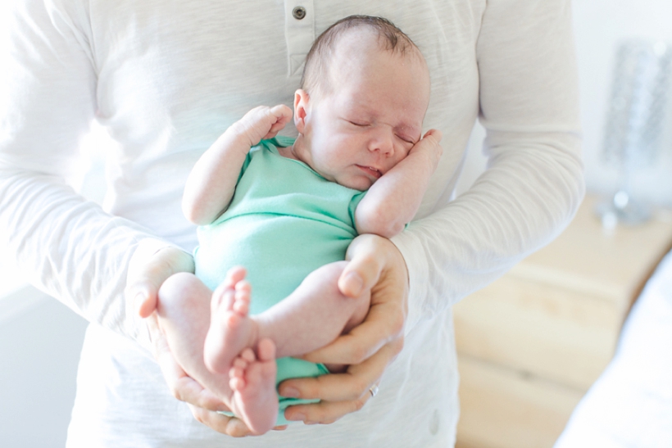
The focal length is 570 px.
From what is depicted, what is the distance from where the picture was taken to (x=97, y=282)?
2.23 feet

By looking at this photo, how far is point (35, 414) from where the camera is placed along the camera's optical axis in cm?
123

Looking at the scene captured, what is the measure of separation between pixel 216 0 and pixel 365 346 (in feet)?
1.45

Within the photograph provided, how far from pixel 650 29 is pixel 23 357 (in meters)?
2.04

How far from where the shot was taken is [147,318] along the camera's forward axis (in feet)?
2.09

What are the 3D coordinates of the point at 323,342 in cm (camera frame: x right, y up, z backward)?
(-1, -12, -57)

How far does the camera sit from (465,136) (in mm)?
825

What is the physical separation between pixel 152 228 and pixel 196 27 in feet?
0.93

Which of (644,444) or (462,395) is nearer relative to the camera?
(644,444)

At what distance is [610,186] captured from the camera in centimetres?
210

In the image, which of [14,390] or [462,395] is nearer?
[14,390]

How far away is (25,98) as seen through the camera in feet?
2.22

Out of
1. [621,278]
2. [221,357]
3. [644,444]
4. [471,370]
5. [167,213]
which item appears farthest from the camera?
[471,370]

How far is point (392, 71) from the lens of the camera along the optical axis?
2.32ft

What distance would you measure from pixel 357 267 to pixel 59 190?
41 centimetres

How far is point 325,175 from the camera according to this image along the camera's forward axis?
74cm

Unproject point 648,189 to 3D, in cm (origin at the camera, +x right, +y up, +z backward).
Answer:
(110, 12, -201)

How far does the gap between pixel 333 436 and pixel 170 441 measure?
0.22 metres

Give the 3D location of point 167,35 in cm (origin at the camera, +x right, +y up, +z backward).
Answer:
(-20, 22, -68)

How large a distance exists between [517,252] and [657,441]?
0.55m

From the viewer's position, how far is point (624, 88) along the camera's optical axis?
1.78 m

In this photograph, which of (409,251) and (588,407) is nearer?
(409,251)

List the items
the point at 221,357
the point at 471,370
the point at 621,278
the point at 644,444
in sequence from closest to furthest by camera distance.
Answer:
the point at 221,357, the point at 644,444, the point at 621,278, the point at 471,370
